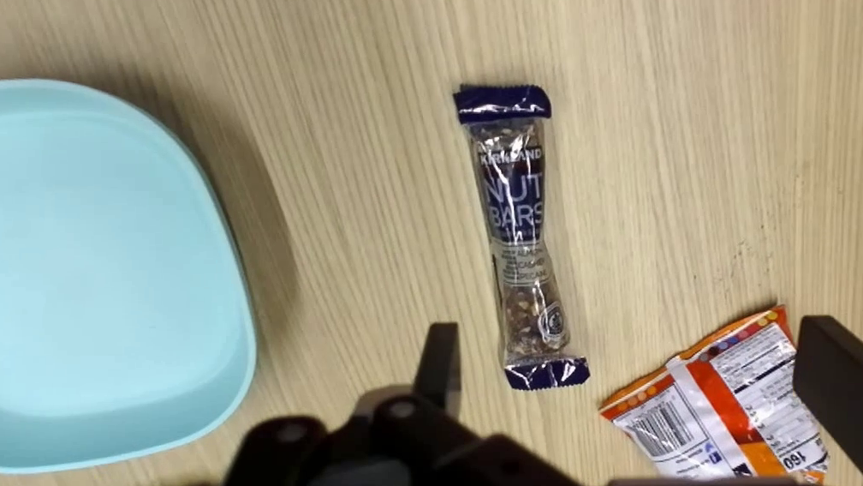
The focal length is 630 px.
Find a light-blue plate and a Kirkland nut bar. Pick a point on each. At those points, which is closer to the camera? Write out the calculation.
Light-blue plate: at (107, 345), depth ≈ 33.0 cm
Kirkland nut bar: at (502, 111), depth ≈ 29.6 cm
Compare the depths: 29.6 < 33.0
Closer: Kirkland nut bar
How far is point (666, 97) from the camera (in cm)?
31.8
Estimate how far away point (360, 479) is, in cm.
10.5
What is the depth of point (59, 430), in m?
0.335
